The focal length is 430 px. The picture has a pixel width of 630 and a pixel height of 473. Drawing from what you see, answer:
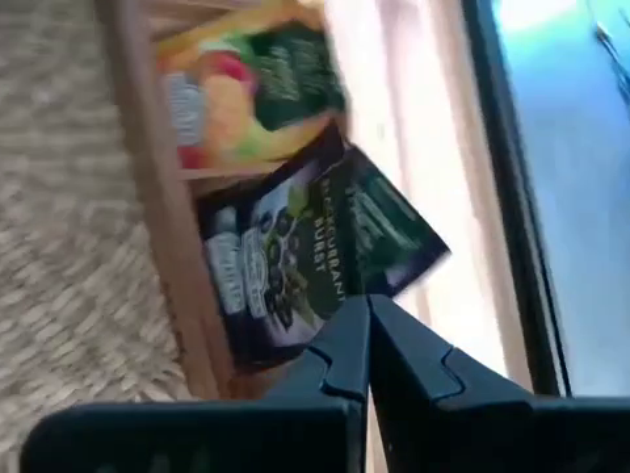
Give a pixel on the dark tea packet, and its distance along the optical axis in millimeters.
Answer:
[297,268], 165 millimeters

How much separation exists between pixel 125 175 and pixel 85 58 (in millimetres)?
60

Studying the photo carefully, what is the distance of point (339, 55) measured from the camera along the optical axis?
0.288 meters

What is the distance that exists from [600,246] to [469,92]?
192.9cm

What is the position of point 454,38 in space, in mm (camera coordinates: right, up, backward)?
(122, 172, -363)

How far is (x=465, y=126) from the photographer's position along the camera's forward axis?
0.335 metres

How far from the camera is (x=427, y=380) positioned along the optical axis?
62mm

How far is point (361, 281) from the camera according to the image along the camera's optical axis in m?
0.152

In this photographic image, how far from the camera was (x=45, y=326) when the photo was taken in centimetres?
16.4

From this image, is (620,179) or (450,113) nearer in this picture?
(450,113)

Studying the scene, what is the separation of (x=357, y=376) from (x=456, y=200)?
0.261m

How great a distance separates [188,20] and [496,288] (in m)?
0.250

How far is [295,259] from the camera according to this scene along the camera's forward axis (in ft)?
0.542

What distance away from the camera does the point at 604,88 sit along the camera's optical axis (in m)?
2.354

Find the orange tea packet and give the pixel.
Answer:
(253,80)

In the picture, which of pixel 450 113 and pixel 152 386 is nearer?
pixel 152 386

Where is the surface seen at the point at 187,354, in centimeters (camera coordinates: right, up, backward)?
(-5.3, -4.9, -17.9)

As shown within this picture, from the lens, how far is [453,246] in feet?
0.938

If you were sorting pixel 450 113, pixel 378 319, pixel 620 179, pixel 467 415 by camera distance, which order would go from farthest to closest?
1. pixel 620 179
2. pixel 450 113
3. pixel 378 319
4. pixel 467 415
